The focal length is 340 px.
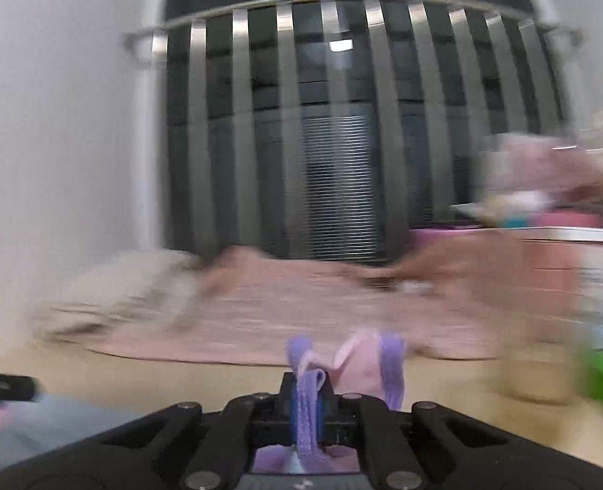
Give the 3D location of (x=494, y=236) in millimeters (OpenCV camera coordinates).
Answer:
(269, -21, 425)

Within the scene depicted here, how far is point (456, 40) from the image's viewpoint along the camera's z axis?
845 millimetres

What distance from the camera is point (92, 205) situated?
2.580 ft

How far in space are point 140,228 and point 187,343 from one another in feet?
2.38

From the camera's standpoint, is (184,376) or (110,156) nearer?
(184,376)

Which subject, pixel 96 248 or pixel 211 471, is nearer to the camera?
pixel 211 471

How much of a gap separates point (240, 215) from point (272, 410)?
2.946 ft

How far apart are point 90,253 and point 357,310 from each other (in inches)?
26.85

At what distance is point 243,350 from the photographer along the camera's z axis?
408 mm

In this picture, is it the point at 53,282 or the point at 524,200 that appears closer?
the point at 524,200

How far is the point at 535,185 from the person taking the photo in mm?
471

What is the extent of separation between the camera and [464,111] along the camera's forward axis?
85.9 cm

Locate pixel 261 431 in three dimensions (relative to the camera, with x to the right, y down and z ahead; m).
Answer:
(-0.011, 0.051, 0.084)

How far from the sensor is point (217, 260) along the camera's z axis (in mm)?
957

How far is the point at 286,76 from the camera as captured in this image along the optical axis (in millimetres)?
938

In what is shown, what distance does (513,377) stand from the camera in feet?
0.53

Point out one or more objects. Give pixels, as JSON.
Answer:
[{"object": "barred window", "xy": [343, 151]}, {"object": "garment", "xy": [354, 362]}]

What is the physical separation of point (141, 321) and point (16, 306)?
31.7 centimetres
